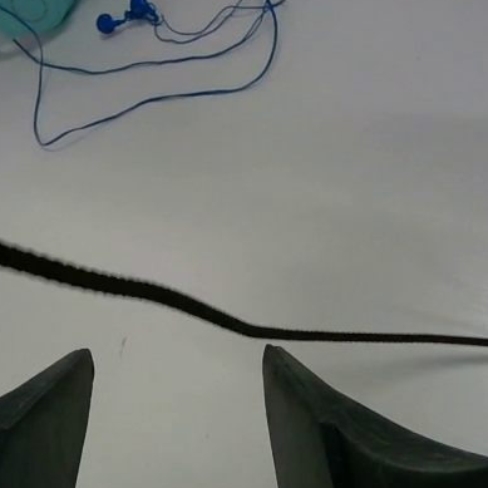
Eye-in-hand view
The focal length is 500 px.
How far should I advance the hand so its fingertips are level with the headphones seen at x=143, y=10, in centimetres? Just the number.
Answer:
39
How far laterally do the gripper fingers have to travel to be aligned with the headphones seen at x=143, y=10, in centimetres?
Answer:
left 4
